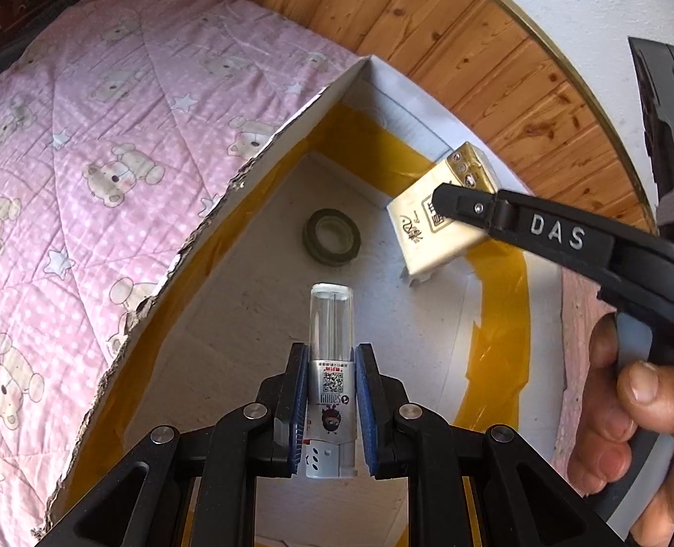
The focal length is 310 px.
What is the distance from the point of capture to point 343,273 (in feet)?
0.812

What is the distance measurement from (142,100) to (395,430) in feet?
1.050

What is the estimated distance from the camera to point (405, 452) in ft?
0.222

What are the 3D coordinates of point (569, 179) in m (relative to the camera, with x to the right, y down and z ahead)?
(0.446, -0.178, 0.437)

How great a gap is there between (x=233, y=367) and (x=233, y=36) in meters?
0.390

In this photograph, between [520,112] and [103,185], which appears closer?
[103,185]

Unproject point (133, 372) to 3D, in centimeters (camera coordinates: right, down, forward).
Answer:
(-8.2, 4.0, 9.8)

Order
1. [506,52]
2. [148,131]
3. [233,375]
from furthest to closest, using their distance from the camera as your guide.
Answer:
[506,52], [148,131], [233,375]

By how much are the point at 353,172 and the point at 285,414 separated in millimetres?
230

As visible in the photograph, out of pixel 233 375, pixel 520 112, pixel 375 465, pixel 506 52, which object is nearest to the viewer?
pixel 375 465

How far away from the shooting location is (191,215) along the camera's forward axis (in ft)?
0.672

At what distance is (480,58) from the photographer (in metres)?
0.336

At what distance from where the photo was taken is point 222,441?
6.4cm

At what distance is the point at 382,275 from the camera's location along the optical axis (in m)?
0.265

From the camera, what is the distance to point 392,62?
39.5cm

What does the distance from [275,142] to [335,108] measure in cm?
13.6

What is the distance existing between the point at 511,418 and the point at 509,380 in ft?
0.106

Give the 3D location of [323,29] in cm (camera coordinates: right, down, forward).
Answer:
(-1.8, -38.9, 37.3)

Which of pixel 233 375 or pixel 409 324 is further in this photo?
pixel 409 324

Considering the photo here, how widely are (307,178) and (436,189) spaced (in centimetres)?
13.2

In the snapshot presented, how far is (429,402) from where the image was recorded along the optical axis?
246mm

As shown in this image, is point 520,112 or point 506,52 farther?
point 520,112

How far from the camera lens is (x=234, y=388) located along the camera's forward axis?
18.2 cm
